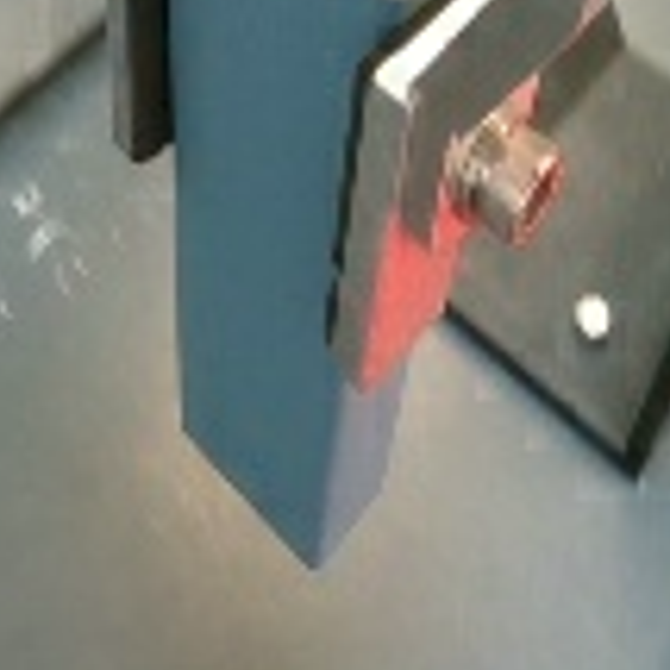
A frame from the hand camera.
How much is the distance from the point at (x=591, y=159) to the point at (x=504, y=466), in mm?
99 millimeters
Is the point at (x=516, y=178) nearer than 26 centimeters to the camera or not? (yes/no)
yes
